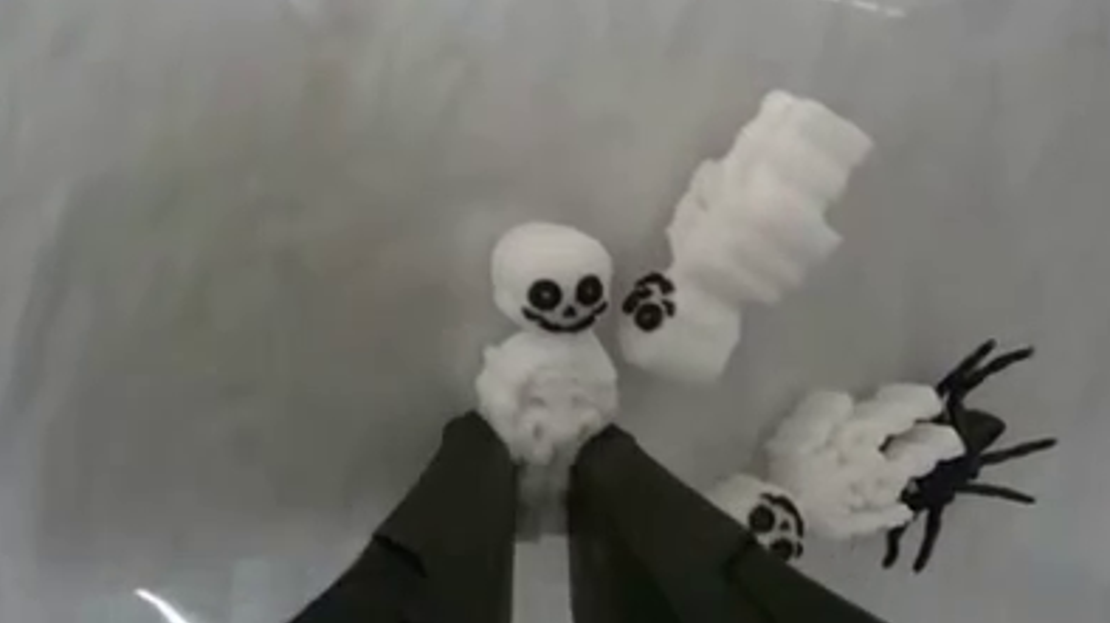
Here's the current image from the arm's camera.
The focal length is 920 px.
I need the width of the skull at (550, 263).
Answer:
1.2 centimetres
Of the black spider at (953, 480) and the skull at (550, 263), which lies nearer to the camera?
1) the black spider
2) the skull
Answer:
2)
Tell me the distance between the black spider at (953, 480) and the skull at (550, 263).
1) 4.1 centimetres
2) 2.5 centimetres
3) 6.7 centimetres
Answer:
3)
